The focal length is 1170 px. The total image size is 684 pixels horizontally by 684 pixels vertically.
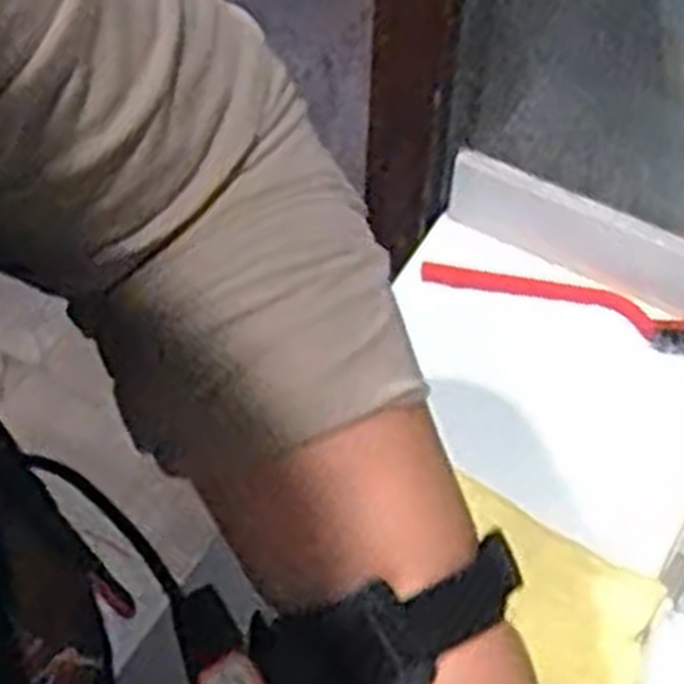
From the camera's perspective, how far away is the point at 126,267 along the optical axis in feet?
1.180

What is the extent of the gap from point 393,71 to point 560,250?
0.449 ft

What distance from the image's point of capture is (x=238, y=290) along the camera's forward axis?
1.150 feet

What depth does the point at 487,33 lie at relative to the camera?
588mm

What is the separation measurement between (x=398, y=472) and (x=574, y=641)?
203mm

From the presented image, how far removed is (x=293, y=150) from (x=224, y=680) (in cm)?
16.9

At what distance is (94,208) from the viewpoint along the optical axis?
32.2cm

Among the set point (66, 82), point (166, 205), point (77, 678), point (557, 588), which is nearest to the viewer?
point (66, 82)

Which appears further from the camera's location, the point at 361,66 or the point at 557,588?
the point at 361,66

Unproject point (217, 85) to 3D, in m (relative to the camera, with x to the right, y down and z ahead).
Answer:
(-0.035, -0.073, 0.336)

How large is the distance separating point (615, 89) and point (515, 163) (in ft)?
0.258

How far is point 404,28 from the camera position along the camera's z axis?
602 millimetres

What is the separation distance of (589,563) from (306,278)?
25.8 centimetres

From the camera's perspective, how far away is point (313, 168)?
36.9cm

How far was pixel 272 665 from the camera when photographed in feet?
1.213

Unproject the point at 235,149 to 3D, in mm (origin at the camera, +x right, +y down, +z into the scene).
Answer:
(-31, -56, 347)

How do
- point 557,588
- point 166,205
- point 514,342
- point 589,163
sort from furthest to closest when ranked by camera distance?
point 514,342, point 589,163, point 557,588, point 166,205

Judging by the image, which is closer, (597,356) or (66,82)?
(66,82)

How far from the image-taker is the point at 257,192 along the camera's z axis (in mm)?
355

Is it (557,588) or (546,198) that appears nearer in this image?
(557,588)

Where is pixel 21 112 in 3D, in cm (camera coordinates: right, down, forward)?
(-7.8, -5.6, 29.0)

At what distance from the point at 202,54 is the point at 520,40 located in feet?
0.960

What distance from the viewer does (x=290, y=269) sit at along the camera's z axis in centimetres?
35.0
